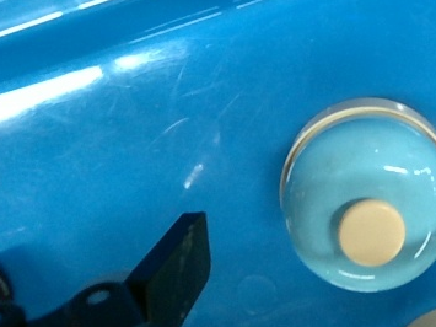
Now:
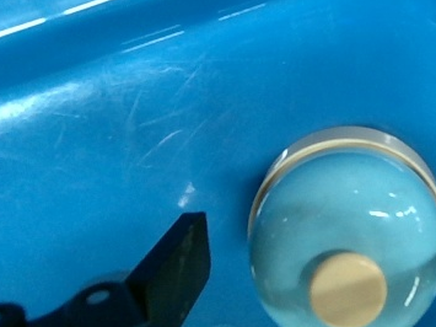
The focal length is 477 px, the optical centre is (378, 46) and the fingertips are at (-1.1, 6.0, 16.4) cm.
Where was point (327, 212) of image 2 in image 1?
[351, 168]
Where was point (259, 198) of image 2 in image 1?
[290, 159]
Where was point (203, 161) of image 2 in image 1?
[238, 128]
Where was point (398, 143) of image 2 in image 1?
[415, 113]
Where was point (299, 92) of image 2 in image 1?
[324, 67]
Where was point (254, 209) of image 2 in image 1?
[285, 169]
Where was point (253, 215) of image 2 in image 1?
[284, 175]
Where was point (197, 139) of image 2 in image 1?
[234, 107]
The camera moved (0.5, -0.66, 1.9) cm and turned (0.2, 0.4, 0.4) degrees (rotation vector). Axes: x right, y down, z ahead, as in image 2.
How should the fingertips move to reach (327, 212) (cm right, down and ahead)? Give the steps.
Match in image 1: (351, 168)
Lens distortion: small
Corrected for the turn = (351, 168) rotated by (-0.2, -0.4, -0.4) degrees = (348, 170)
Shift in y = 170 - 212 = -42 px
Pixels from centre = 170 - 46 = 124 px
Depth = (focal length × move down - pixels from centre × move ahead) / shift = (477 × (-0.66) - 124 × 1.9) / (-42) = (-314.82 - 235.6) / (-42) = -550.42 / (-42) = 13.1 cm
Right of the camera = (x - centre x) × depth / focal length = (327 - 378) × 13.1 / 477 = -1.4 cm
Down from the camera = (y - centre y) × depth / focal length = (212 - 46) × 13.1 / 477 = 4.6 cm
Offset = (right, down, depth) - fingertips = (-1.4, 4.6, 13.1) - (-1.1, 6.0, 16.4) = (-0.3, -1.4, -3.3) cm
Between the fingers? maybe
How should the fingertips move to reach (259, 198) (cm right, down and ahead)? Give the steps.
Match in image 1: (290, 159)
Lens distortion: small
Corrected for the turn = (290, 159) rotated by (-0.2, -0.4, -0.4) degrees = (287, 162)
Shift in y = 162 - 198 = -36 px
Pixels from centre = 162 - 46 = 116 px
Depth = (focal length × move down - pixels from centre × move ahead) / shift = (477 × (-0.66) - 116 × 1.9) / (-36) = (-314.82 - 220.4) / (-36) = -535.22 / (-36) = 14.9 cm
Right of the camera = (x - centre x) × depth / focal length = (259 - 378) × 14.9 / 477 = -3.7 cm
Down from the camera = (y - centre y) × depth / focal length = (198 - 46) × 14.9 / 477 = 4.7 cm
Offset = (right, down, depth) - fingertips = (-3.7, 4.7, 14.9) - (-1.1, 6.0, 16.4) = (-2.6, -1.3, -1.5) cm
Between the fingers? maybe
